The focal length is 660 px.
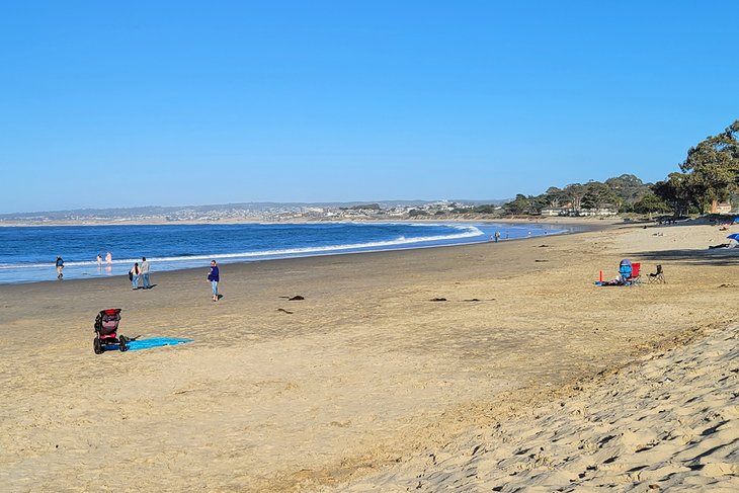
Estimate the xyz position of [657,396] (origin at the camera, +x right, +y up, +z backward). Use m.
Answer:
(3.03, -1.58, -6.93)

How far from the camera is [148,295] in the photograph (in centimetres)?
2341

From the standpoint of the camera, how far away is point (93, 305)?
20781 millimetres

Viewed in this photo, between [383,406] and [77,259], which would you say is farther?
[77,259]

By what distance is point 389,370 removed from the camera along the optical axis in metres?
10.5

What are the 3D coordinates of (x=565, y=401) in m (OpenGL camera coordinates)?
(2.33, -1.84, -7.82)

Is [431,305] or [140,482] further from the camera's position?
[431,305]

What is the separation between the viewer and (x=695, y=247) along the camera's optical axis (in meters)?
33.9

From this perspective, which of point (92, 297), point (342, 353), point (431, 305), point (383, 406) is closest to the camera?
point (383, 406)

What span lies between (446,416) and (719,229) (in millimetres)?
46416

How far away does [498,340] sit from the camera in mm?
12391

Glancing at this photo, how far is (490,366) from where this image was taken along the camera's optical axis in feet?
34.2

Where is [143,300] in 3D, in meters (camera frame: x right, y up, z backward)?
(-7.50, -1.78, -21.84)

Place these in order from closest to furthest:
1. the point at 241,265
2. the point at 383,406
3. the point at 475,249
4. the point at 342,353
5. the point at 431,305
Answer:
1. the point at 383,406
2. the point at 342,353
3. the point at 431,305
4. the point at 241,265
5. the point at 475,249

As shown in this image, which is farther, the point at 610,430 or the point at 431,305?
the point at 431,305

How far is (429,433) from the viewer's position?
24.5ft

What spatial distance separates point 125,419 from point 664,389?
651 centimetres

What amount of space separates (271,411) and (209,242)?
237 ft

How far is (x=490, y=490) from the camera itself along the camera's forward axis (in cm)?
510

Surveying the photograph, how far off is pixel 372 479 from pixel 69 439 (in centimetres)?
390

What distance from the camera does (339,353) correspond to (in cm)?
1175

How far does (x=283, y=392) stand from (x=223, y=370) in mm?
1867

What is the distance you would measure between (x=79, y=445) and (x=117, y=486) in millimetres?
1424
